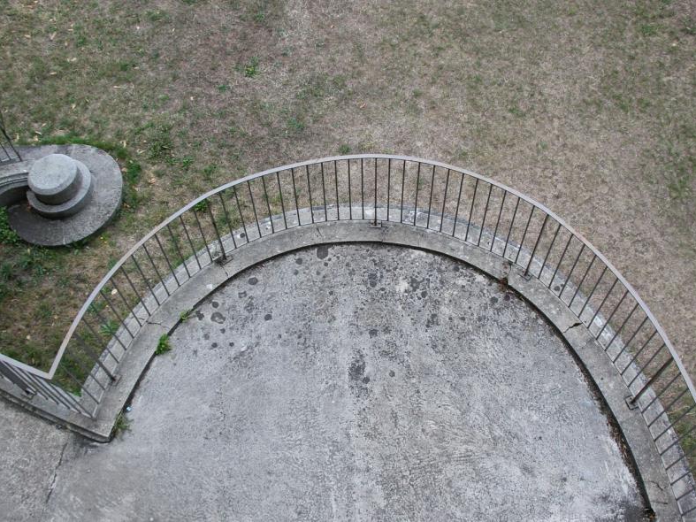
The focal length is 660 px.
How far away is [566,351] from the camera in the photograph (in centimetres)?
760

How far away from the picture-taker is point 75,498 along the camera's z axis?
6.68 m

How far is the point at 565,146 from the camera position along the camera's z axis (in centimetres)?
1004

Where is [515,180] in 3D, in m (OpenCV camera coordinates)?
(2.45, -1.17, 9.72)

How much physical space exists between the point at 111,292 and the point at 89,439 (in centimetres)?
227

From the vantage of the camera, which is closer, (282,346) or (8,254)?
(282,346)

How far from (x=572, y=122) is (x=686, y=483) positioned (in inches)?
223

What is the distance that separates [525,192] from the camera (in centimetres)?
960

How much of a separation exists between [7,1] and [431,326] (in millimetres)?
9705

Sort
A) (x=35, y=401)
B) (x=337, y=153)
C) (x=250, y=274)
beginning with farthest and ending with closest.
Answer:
1. (x=337, y=153)
2. (x=250, y=274)
3. (x=35, y=401)

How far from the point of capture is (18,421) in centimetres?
684

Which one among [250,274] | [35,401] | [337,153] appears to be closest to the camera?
[35,401]

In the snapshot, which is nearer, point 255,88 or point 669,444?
point 669,444

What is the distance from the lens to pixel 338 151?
33.0 ft

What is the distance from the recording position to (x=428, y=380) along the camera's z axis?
293 inches

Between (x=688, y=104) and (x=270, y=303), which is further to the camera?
(x=688, y=104)

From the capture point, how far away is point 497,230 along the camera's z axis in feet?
30.0

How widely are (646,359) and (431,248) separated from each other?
294 centimetres

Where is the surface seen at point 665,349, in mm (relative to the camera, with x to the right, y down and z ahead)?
(3921, 1087, 8154)

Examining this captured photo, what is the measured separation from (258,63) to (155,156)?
2.44 metres

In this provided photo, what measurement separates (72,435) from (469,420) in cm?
420

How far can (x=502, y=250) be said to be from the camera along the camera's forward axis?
8374mm

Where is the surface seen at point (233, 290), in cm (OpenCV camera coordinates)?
(-141, 36, 816)
